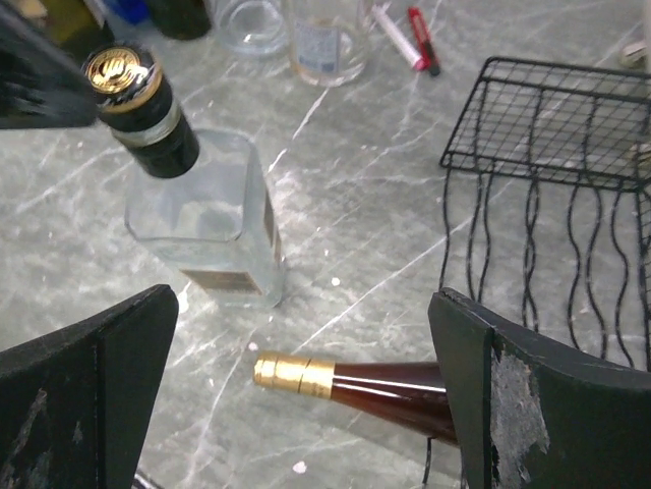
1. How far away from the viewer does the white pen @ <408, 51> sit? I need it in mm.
484 mm
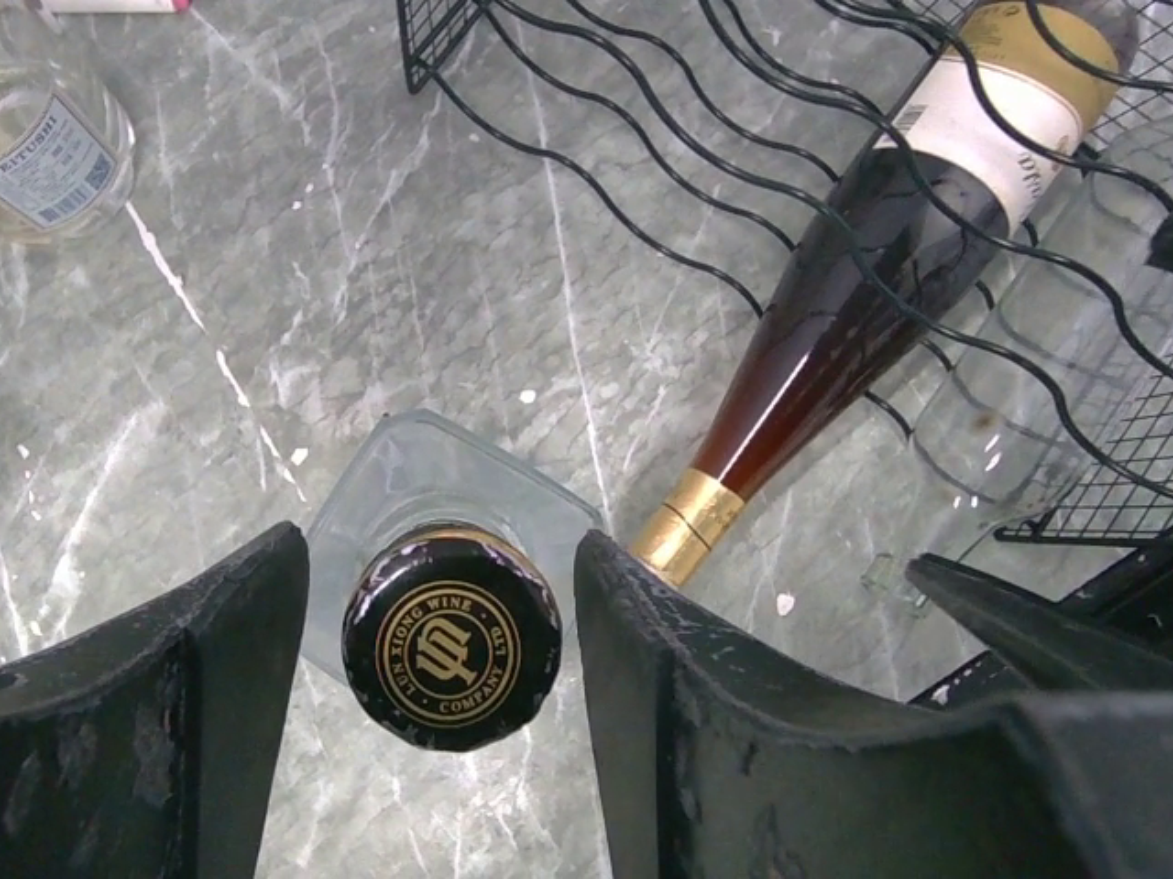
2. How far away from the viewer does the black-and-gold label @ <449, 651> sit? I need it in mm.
99 mm
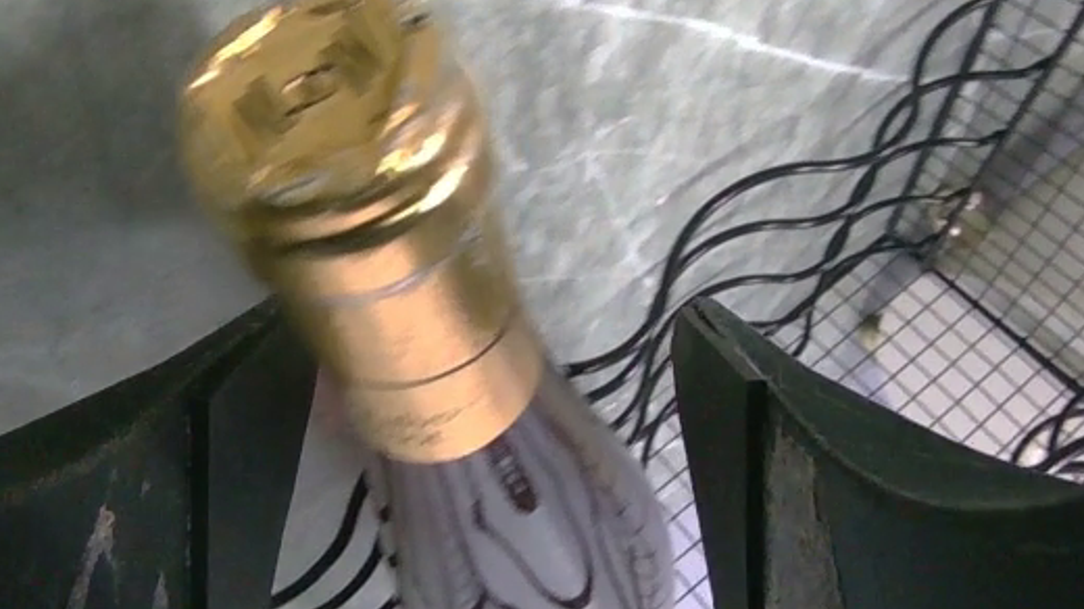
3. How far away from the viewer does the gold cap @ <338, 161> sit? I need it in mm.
83 mm
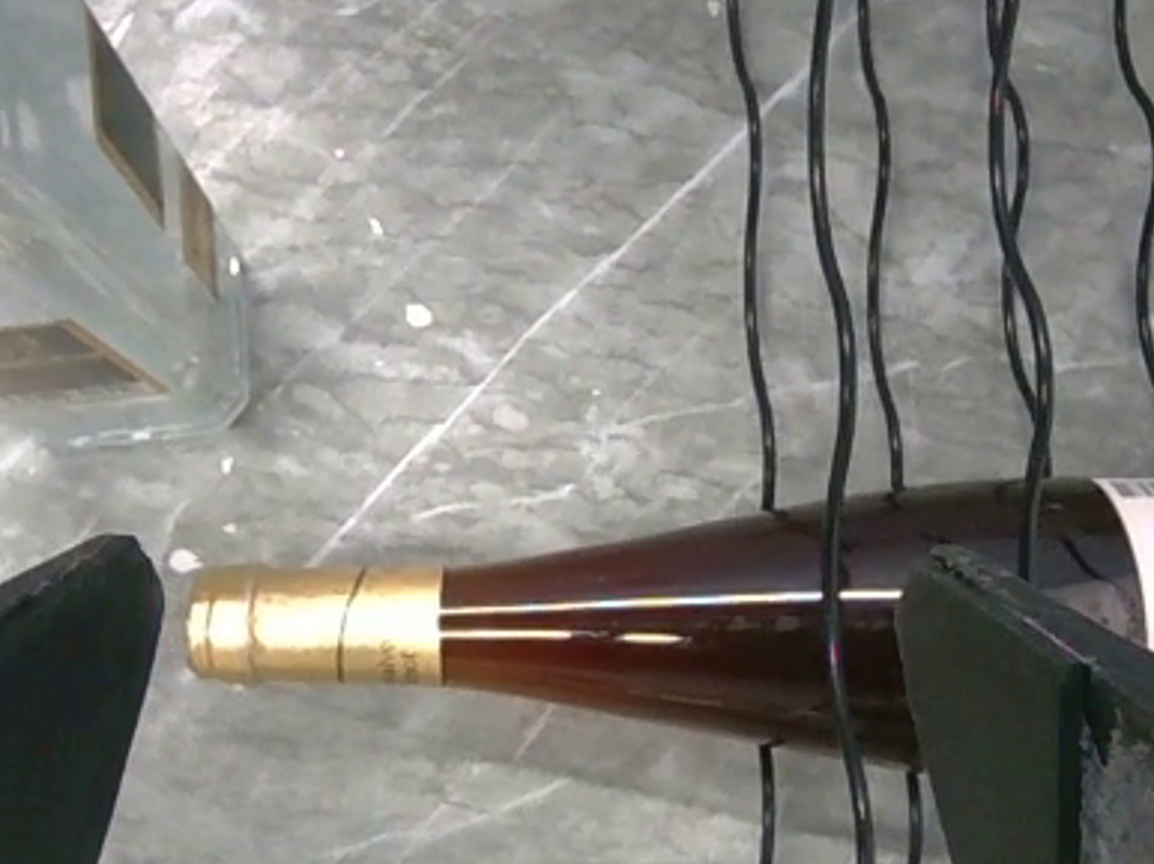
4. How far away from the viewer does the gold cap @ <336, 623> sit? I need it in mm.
308 mm
